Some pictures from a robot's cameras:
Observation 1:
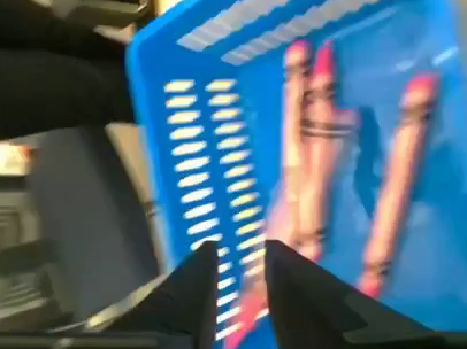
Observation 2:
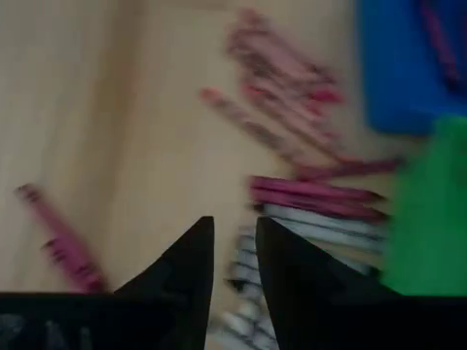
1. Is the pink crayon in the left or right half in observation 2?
left
